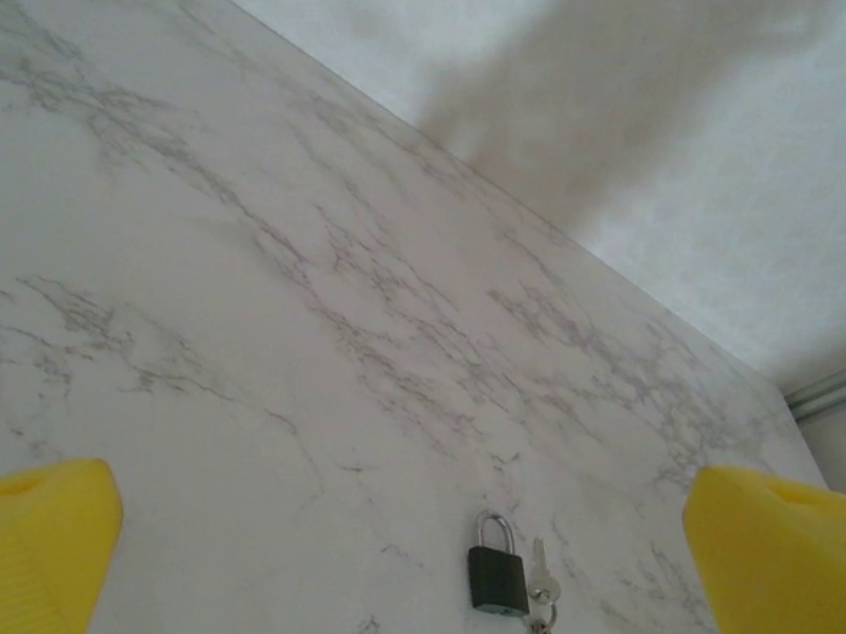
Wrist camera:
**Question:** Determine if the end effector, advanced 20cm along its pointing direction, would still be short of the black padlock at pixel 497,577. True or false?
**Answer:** false

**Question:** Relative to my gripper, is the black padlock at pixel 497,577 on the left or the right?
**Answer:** right

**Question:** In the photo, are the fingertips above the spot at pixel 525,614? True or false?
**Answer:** true

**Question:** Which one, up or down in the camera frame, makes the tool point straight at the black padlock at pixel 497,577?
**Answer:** down

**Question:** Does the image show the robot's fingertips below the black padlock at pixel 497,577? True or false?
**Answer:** false

